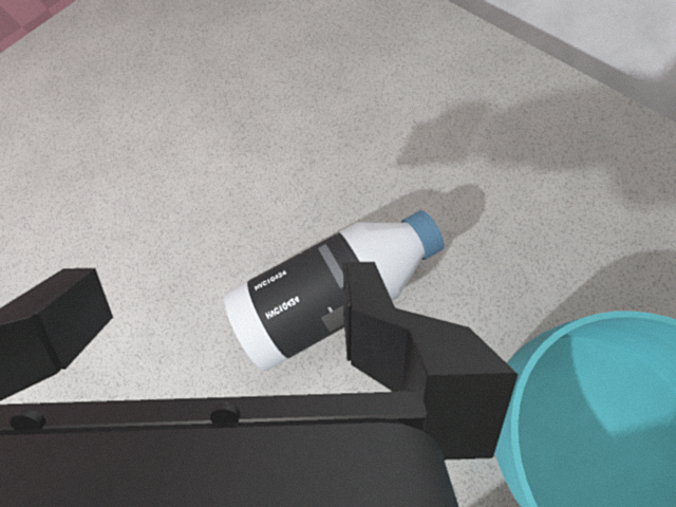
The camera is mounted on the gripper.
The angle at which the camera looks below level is 71 deg.
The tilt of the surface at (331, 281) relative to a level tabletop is 11 deg.
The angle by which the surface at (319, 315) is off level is 41 deg.
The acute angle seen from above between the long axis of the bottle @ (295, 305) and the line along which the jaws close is 27 deg.
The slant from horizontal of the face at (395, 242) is 29 deg.
